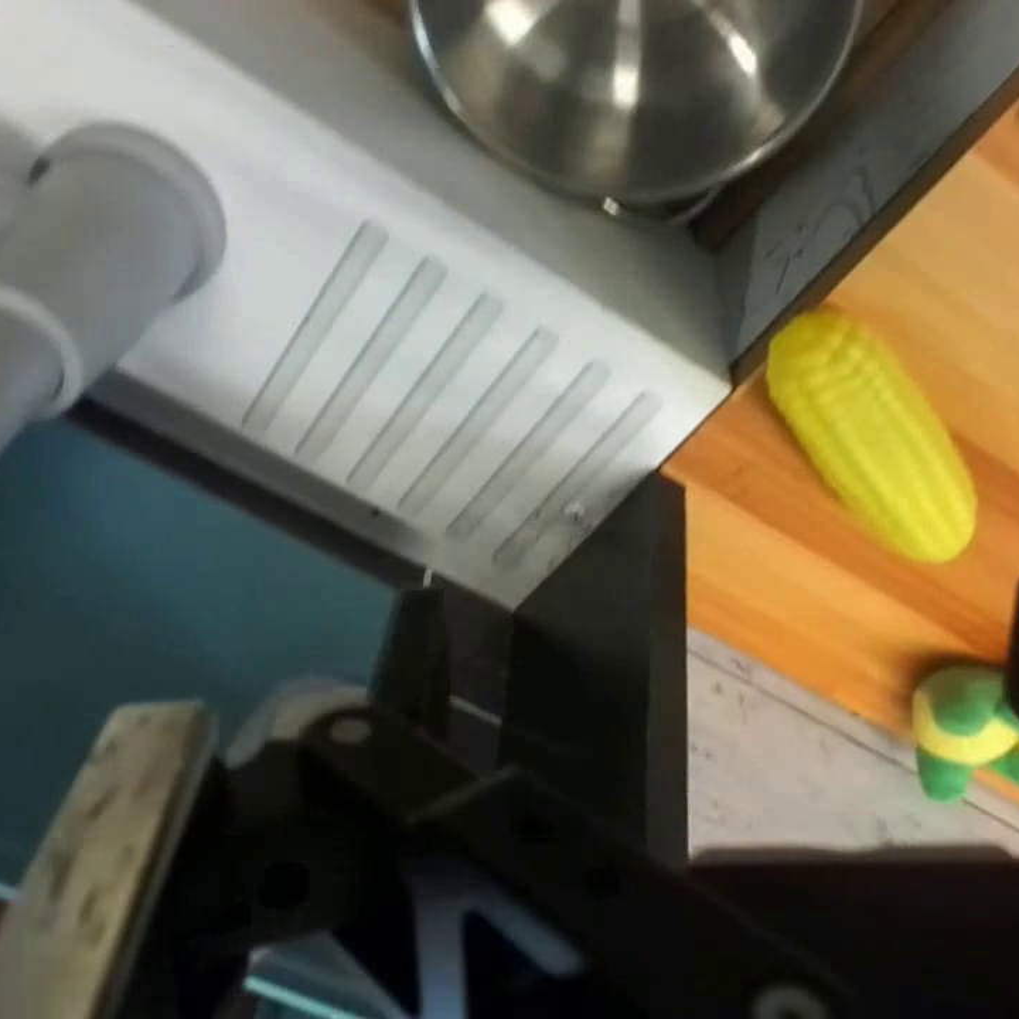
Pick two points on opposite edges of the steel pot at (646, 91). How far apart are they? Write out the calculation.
Physical size ~ 10.3 cm
Edges: (445, 109), (817, 109)
Size in the image = 817 - 445 = 372 px
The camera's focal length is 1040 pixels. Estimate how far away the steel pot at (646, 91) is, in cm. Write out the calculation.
Depth = focal length * physical size / size in the image = 1040 * 10.3 / 372 = 28.8 cm
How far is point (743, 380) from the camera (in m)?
0.30
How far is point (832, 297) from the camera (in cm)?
27.8
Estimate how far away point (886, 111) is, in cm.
29.9
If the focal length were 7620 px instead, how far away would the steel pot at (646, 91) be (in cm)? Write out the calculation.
Depth = focal length * physical size / size in the image = 7620 * 10.3 / 372 = 211.0 cm
